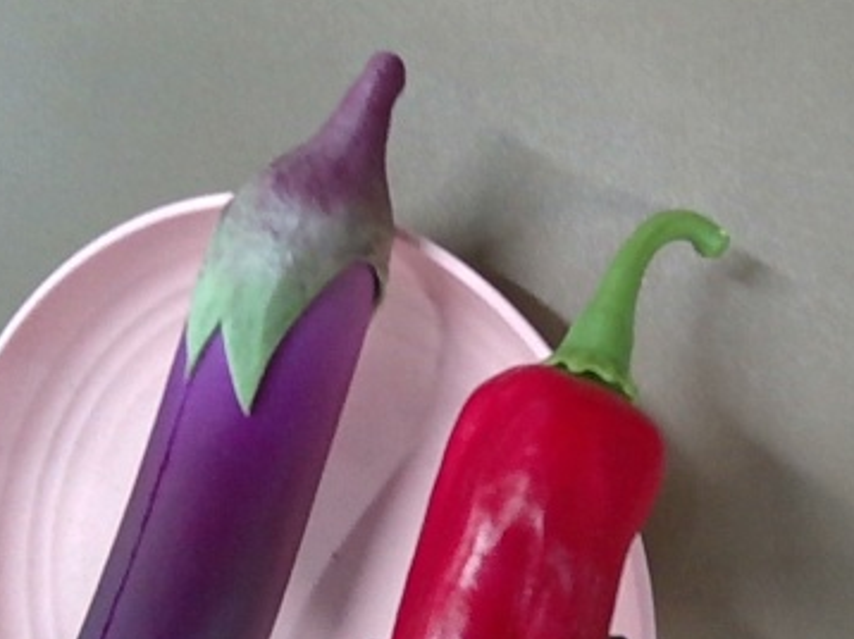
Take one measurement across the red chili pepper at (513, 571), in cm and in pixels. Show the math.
Real span ≈ 3.0 cm
Opposite edges: (415, 549), (615, 594)
Apparent span = sqrt((615 - 415)^2 + (594 - 549)^2) = 205 px
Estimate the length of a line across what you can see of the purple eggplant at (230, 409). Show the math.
Real span ≈ 3.5 cm
Opposite edges: (165, 386), (331, 444)
Apparent span = sqrt((331 - 165)^2 + (444 - 386)^2) = 176 px
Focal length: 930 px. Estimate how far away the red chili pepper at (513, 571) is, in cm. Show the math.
Distance = focal length * real span / apparent span = 930 * 3.0 / 205 = 13.6 cm
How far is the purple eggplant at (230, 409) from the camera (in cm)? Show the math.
Distance = focal length * real span / apparent span = 930 * 3.5 / 176 = 18.5 cm
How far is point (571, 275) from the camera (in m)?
0.215
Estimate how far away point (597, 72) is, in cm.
21.3
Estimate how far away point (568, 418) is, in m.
0.136
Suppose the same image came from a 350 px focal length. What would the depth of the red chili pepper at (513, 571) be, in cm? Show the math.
Distance = focal length * real span / apparent span = 350 * 3.0 / 205 = 5.1 cm
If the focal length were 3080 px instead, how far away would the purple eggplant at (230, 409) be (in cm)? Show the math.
Distance = focal length * real span / apparent span = 3080 * 3.5 / 176 = 61.2 cm
